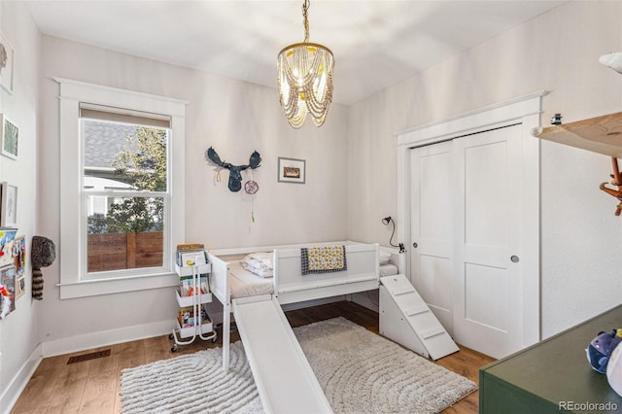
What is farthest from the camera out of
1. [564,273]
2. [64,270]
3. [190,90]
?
[190,90]

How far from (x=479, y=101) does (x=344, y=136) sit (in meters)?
1.83

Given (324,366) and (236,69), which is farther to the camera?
(236,69)

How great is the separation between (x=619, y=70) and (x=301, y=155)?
10.7ft

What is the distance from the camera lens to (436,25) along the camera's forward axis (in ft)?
7.95

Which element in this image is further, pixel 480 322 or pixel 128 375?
pixel 480 322

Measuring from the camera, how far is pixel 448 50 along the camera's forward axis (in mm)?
2773

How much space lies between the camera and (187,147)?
3129 millimetres

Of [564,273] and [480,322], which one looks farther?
[480,322]

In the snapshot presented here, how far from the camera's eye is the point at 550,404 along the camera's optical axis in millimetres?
699

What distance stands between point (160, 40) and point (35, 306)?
7.98 ft

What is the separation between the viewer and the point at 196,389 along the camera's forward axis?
82.4 inches

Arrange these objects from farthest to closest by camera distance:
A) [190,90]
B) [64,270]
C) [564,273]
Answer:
1. [190,90]
2. [64,270]
3. [564,273]

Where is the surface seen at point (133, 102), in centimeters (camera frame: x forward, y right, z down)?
(288, -168, -99)

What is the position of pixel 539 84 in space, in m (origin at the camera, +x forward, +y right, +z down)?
(2.28, 1.71, -0.92)

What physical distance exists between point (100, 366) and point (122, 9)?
2732 mm

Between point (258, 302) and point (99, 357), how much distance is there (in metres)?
1.43

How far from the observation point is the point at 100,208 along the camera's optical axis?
2.83 m

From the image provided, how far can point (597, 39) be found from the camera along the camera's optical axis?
2.00m

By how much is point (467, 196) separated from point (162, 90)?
311 cm

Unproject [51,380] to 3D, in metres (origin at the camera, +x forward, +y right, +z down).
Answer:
(2.20, -1.87, 1.25)

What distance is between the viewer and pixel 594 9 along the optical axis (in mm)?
2006

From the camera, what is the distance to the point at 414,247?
10.9 ft
